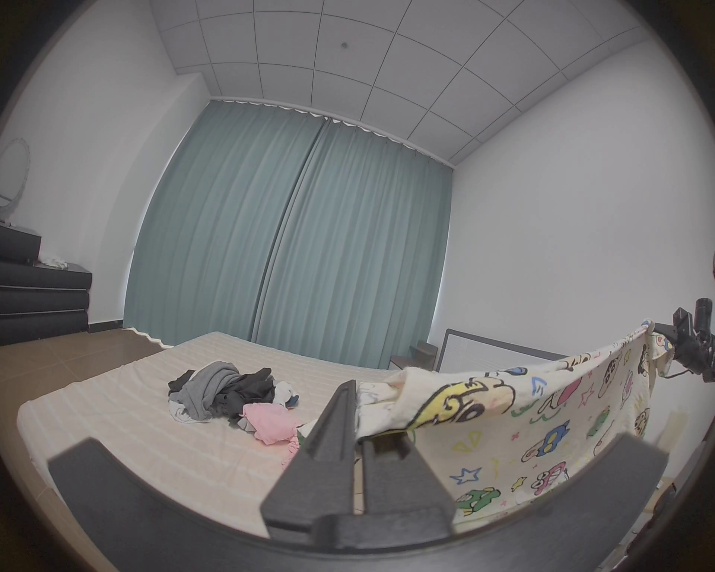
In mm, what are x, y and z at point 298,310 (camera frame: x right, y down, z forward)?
(-515, 219, 1671)

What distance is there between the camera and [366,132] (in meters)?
1.90

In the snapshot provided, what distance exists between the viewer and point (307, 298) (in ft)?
5.55

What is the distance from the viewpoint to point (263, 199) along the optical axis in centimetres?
161.6

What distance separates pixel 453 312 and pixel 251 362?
1.70 metres

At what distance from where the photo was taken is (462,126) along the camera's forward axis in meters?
1.50

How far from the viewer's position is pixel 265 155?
5.327 ft

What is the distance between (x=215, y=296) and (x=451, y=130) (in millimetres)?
2920

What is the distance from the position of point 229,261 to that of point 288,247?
558mm

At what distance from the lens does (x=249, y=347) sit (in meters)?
1.23

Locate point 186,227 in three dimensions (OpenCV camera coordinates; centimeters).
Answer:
(-164.2, -56.7, 143.8)

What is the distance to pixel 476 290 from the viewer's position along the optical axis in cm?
148.8

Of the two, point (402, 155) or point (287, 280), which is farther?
point (402, 155)

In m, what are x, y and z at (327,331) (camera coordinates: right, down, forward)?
(-0.264, 0.415, 1.727)

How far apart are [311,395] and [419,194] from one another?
85.54 inches

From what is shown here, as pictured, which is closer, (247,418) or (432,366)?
(247,418)

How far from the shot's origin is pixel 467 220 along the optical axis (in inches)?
69.68

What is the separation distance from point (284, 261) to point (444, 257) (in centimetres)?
169.5

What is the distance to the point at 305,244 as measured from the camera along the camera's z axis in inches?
66.94

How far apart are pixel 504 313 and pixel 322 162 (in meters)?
2.11

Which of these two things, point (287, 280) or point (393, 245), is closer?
point (287, 280)

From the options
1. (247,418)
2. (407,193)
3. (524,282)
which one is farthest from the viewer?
(407,193)

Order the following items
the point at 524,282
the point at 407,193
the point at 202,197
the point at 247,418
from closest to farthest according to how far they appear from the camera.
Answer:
the point at 247,418 → the point at 524,282 → the point at 202,197 → the point at 407,193
